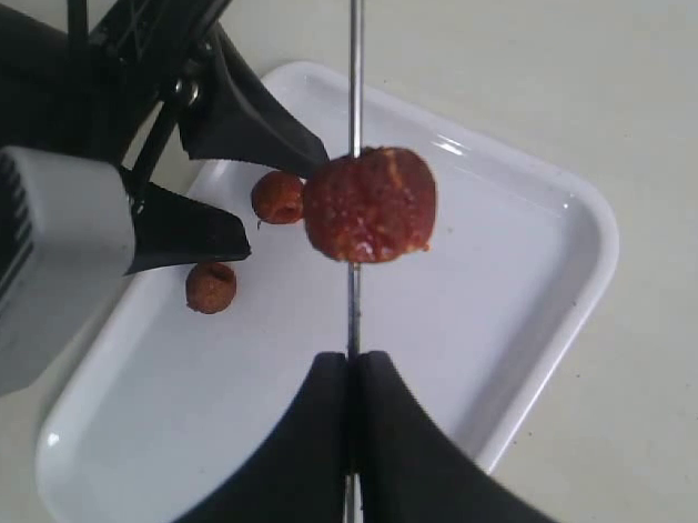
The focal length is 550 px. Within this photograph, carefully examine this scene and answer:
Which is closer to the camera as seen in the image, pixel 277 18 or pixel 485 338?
pixel 485 338

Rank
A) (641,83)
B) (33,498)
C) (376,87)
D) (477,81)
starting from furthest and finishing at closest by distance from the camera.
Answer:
(33,498), (376,87), (477,81), (641,83)

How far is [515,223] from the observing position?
8.66 inches

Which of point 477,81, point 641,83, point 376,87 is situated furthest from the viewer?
point 376,87

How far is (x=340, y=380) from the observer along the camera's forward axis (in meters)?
0.10

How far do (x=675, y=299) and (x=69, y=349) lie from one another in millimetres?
296

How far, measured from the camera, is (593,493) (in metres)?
0.19

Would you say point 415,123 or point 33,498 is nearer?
point 415,123

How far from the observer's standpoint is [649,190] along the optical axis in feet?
0.67

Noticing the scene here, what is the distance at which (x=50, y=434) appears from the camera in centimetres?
28.7

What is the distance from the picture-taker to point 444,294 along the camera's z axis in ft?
0.74

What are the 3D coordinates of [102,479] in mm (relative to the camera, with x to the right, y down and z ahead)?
(-122, 108, 278)

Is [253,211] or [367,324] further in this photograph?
[253,211]

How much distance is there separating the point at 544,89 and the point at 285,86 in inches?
4.95

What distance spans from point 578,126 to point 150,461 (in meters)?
0.24

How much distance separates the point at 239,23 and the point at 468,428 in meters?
0.25

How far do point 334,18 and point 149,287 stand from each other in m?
0.17

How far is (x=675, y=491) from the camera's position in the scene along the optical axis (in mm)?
182

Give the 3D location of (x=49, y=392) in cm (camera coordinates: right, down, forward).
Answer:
(-16.6, 7.2, 30.8)

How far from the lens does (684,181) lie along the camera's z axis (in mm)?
200

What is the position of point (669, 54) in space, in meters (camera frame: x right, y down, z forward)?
(0.124, -0.080, 0.211)

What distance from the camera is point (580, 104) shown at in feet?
0.72

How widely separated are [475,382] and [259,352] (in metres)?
0.10
